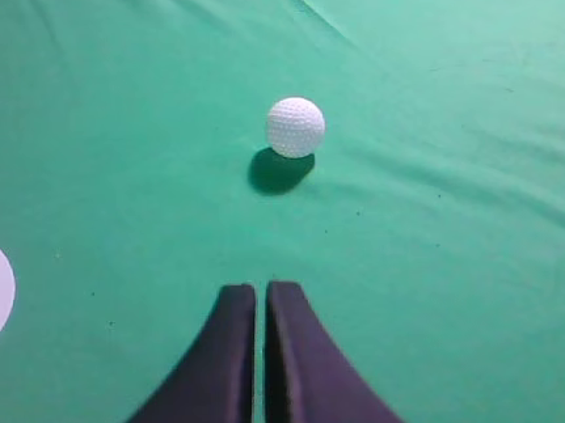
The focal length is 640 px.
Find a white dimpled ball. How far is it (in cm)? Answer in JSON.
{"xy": [296, 119], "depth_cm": 41.1}
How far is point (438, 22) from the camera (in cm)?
56.6
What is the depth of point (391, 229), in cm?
38.4
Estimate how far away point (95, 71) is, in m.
0.535
